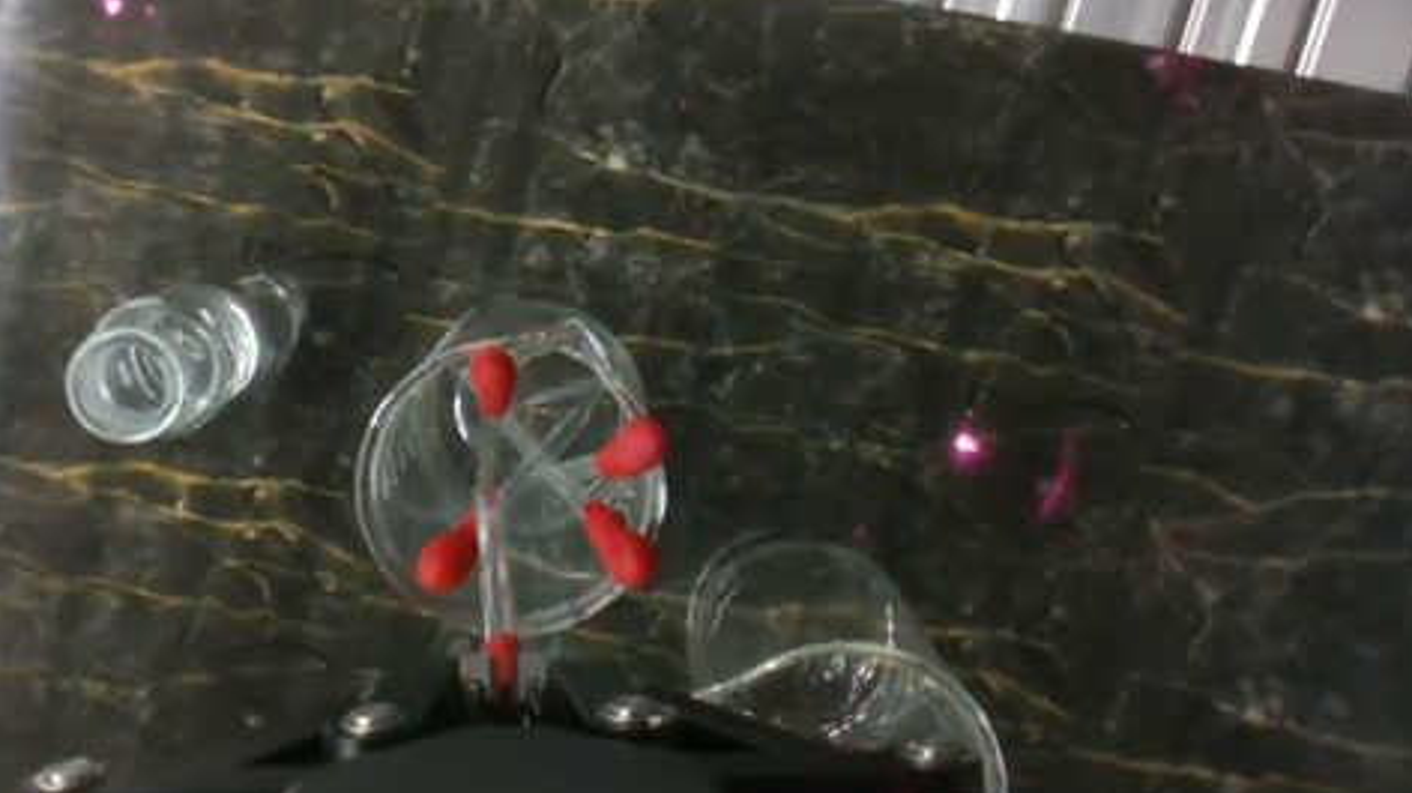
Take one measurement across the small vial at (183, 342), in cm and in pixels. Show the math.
Real span: about 4.5 cm
Endpoints: (168, 290), (205, 420)
Span in pixels = sqrt((205 - 168)^2 + (420 - 290)^2) = 135 px
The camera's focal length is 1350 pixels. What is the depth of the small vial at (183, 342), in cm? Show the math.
Distance from the camera = focal length * real span / span in pixels = 1350 * 4.5 / 135 = 45.0 cm
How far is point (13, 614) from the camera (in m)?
0.501
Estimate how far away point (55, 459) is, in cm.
49.0
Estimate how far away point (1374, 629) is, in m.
0.468
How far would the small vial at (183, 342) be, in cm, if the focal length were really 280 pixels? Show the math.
Distance from the camera = focal length * real span / span in pixels = 280 * 4.5 / 135 = 9.3 cm
